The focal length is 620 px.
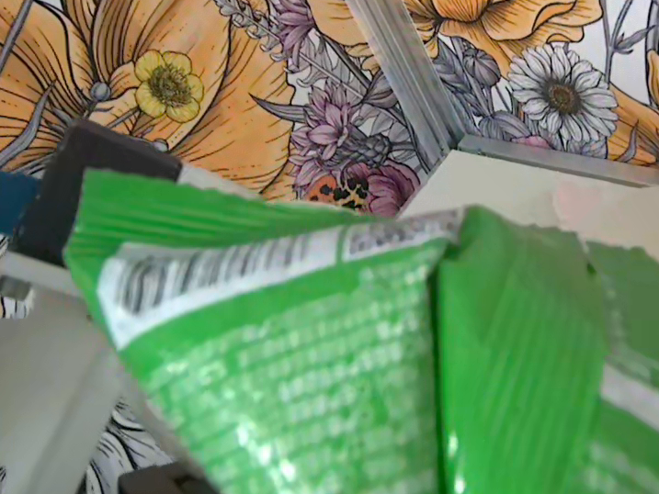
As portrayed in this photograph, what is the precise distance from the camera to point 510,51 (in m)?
0.594

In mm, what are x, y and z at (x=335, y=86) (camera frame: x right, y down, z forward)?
(10, -164, 677)

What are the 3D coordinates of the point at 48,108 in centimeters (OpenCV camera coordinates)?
(-20.9, -10.4, 53.1)

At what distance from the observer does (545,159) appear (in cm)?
64.6

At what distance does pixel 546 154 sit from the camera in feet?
2.134

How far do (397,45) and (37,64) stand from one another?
35.2 cm

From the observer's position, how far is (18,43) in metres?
0.509

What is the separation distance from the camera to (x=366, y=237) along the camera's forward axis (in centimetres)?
7.1

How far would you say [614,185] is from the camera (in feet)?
1.824

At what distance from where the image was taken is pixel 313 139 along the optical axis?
67.8 cm

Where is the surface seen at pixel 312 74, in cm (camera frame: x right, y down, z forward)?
(-1.3, -17.1, 65.8)

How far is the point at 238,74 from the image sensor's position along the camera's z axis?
61.2cm

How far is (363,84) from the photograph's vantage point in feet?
2.291
